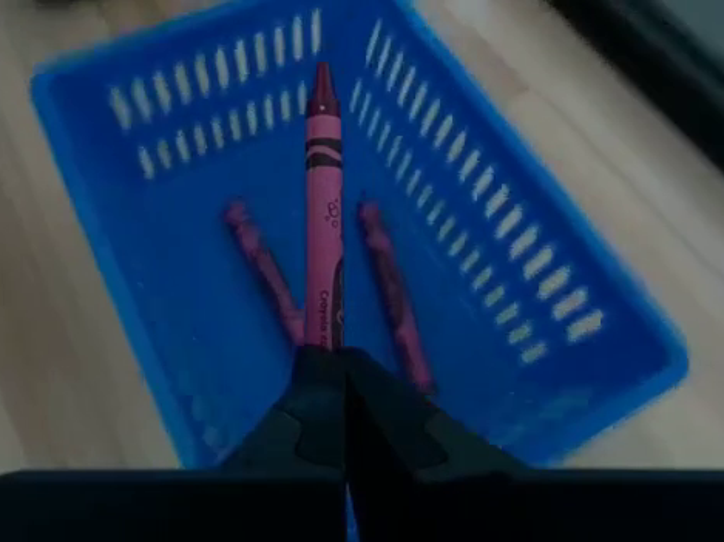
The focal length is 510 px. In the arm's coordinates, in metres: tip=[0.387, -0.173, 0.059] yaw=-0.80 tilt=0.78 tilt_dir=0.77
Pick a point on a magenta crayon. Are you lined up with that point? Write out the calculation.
Magenta crayon: at (375, 237)
Going straight down, the gripper lands at: (328, 414)
Gap right in the image ≈ 0.018 m
Gap up in the image ≈ 0.058 m
Image right, in the arm's axes = (cos(yaw), sin(yaw)) = (cos(-0.80), sin(-0.80)) = (0.697, -0.717)
Image up, in the arm's axes = (-sin(yaw), cos(yaw)) = (0.717, 0.697)
Move = gap right × image right + gap up × image up = 0.018 × (0.697, -0.717) + 0.058 × (0.717, 0.697) = (0.054, 0.028) m
New position = tip + move = (0.387, -0.173) + (0.054, 0.028) = (0.441, -0.145) m
Length of the move = √(0.054² + 0.028²) = 0.061 m
Lined up (within 0.02 m)? 0.061 ≥ 0.02, so no
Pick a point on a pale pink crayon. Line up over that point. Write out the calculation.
Pale pink crayon: at (258, 255)
Going straight down, the gripper lands at: (328, 414)
Gap right in the image ≈ -0.024 m
Gap up in the image ≈ 0.051 m
Image right, in the arm's axes = (cos(yaw), sin(yaw)) = (cos(-0.80), sin(-0.80)) = (0.697, -0.717)
Image up, in the arm's axes = (-sin(yaw), cos(yaw)) = (0.717, 0.697)
Move = gap right × image right + gap up × image up = -0.024 × (0.697, -0.717) + 0.051 × (0.717, 0.697) = (0.020, 0.053) m
New position = tip + move = (0.387, -0.173) + (0.020, 0.053) = (0.407, -0.120) m
Length of the move = √(0.020² + 0.053²) = 0.057 m
Lined up already (within 0.02 m)? 0.057 ≥ 0.02, so no
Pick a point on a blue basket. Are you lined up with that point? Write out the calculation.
Blue basket: at (170, 107)
Going straight down, the gripper lands at: (328, 414)
Gap right in the image ≈ -0.052 m
Gap up in the image ≈ 0.094 m
Image right, in the arm's axes = (cos(yaw), sin(yaw)) = (cos(-0.80), sin(-0.80)) = (0.697, -0.717)
Image up, in the arm's axes = (-sin(yaw), cos(yaw)) = (0.717, 0.697)
Move = gap right × image right + gap up × image up = -0.052 × (0.697, -0.717) + 0.094 × (0.717, 0.697) = (0.031, 0.103) m
New position = tip + move = (0.387, -0.173) + (0.031, 0.103) = (0.418, -0.070) m
Length of the move = √(0.031² + 0.103²) = 0.108 m
Lined up (within 0.02 m)? 0.108 ≥ 0.02, so no
